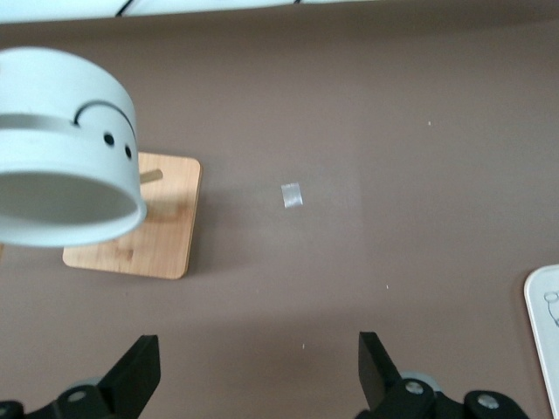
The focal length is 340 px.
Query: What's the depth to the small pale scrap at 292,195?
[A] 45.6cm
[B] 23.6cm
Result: [A]
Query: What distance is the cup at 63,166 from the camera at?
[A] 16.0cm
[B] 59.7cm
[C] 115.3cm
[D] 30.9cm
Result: [A]
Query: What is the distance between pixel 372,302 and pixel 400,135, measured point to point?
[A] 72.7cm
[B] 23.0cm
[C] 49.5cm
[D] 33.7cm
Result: [B]
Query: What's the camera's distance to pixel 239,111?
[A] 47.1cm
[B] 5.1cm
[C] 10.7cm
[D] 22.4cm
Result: [A]
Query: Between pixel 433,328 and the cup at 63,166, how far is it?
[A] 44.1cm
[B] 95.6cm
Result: [A]
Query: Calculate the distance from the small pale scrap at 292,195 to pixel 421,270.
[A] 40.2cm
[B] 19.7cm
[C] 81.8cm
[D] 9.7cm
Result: [B]
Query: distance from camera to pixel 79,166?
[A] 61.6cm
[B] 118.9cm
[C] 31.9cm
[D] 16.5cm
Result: [D]
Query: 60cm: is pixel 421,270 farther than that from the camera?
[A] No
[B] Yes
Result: [A]
